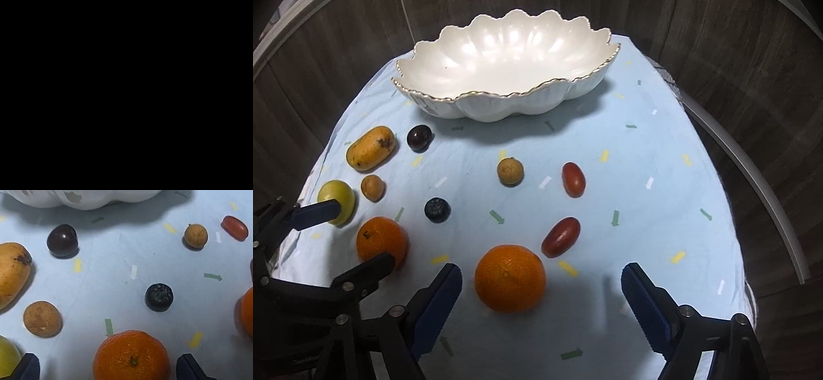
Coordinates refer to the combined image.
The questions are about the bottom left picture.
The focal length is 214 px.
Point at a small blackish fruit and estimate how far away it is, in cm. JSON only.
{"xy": [159, 297], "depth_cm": 15.1}
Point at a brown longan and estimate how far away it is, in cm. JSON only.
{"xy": [43, 318], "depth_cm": 14.2}
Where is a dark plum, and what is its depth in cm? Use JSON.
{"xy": [62, 240], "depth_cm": 17.4}
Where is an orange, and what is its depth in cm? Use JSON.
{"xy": [131, 368], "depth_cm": 10.8}
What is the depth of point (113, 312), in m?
0.160
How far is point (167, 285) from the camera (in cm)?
16.6
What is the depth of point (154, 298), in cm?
15.2
